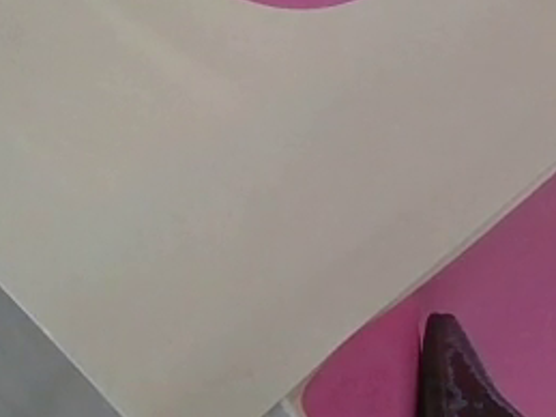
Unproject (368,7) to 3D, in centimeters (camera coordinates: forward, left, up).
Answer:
(15.4, -1.5, 3.3)

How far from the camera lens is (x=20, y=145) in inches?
5.11

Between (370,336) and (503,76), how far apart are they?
5.5cm

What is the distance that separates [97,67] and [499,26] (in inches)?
2.53

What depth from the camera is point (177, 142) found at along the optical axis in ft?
0.431

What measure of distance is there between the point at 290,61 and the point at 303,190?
2.7 cm

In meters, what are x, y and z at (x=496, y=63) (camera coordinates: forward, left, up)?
(0.146, -0.035, 0.023)

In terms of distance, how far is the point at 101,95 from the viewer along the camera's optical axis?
0.137 metres

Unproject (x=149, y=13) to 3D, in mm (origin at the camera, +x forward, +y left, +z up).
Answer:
(151, 19, 30)

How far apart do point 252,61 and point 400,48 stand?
0.92 inches

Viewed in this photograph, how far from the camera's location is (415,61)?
14.5 cm

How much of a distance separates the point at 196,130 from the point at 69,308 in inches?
1.35

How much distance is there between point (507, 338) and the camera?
148mm

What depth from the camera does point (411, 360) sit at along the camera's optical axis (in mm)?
116

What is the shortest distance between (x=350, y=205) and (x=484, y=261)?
2.1 cm

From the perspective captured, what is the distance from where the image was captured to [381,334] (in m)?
0.113

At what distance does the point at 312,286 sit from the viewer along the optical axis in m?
0.114

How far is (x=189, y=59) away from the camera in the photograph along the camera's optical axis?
0.143m
